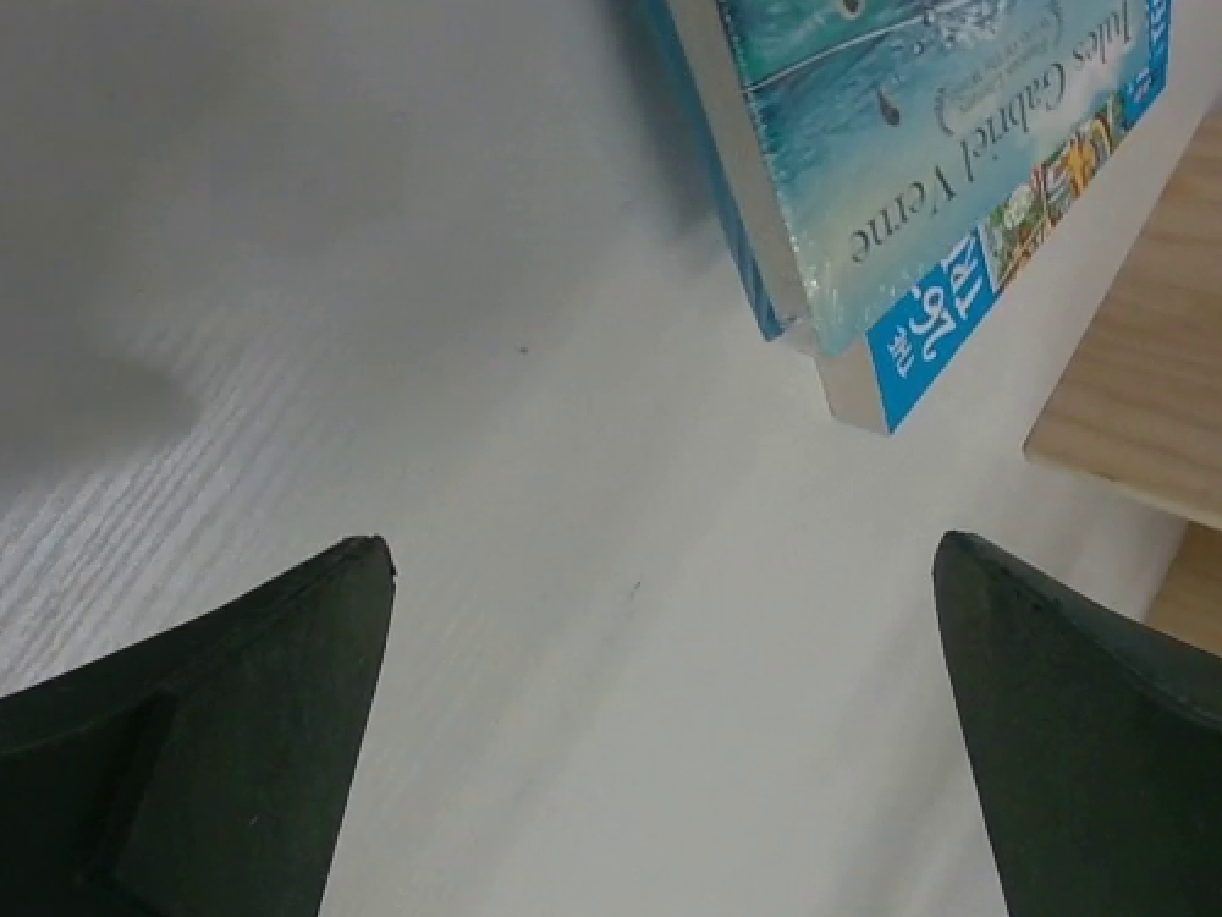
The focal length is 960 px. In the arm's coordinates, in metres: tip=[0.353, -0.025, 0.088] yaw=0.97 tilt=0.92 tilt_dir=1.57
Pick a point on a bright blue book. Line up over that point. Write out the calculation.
Bright blue book: at (898, 25)
Where the gripper would land: (403, 437)
Gap right in the image ≈ 0.094 m
Gap up in the image ≈ 0.077 m
Image right, in the arm's axes = (cos(yaw), sin(yaw)) = (cos(0.97), sin(0.97)) = (0.565, 0.825)
Image up, in the arm's axes = (-sin(yaw), cos(yaw)) = (-0.825, 0.565)
Move = gap right * image right + gap up * image up = 0.094 * (0.565, 0.825) + 0.077 * (-0.825, 0.565) = (-0.010, 0.121) m
Target = tip + move = (0.353, -0.025) + (-0.010, 0.121) = (0.343, 0.096) m
Distance to move = sqrt((-0.010)^2 + 0.121^2) = 0.121 m
Lined up before the move (within 0.02 m)? 0.121 >= 0.02, so no
